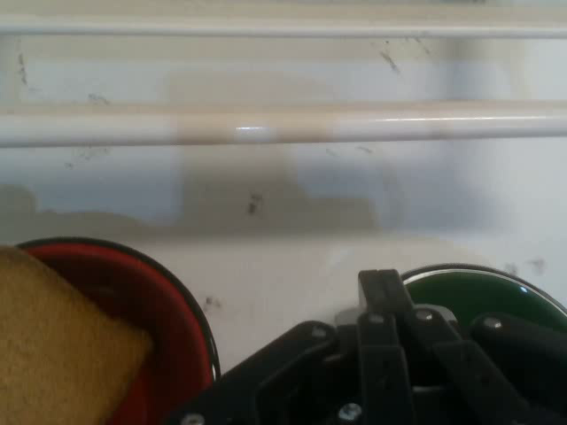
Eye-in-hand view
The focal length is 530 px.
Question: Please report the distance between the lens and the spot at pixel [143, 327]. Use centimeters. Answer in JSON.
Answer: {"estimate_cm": 29.1}

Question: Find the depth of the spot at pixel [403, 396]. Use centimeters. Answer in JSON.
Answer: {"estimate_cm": 9.9}

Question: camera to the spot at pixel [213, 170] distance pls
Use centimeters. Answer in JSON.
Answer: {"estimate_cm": 36.4}

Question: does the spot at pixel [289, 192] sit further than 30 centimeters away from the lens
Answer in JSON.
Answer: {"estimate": true}

